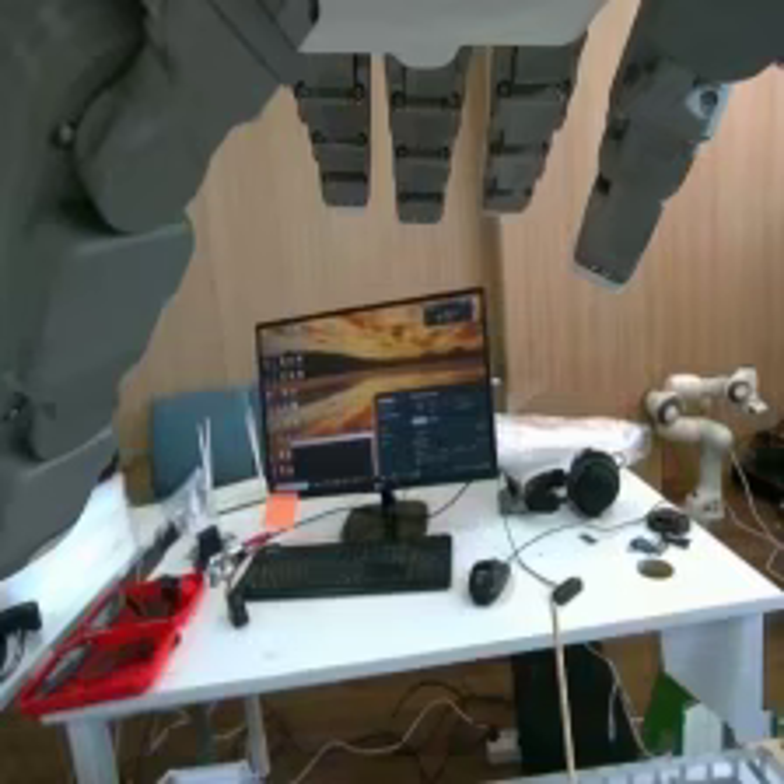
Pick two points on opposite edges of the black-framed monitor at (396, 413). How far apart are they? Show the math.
Actual size ≈ 54.3 cm
Edges: (262, 423), (493, 407)
Apparent size = sqrt((493 - 262)^2 + (423 - 407)^2) = 232 px
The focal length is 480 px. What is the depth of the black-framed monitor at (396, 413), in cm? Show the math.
Distance from the camera = focal length * actual size / apparent size = 480 * 54.3 / 232 = 112.3 cm
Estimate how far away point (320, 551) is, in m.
1.053
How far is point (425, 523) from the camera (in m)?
1.103
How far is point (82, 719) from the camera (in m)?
0.766
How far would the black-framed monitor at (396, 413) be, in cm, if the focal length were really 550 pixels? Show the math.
Distance from the camera = focal length * actual size / apparent size = 550 * 54.3 / 232 = 128.7 cm
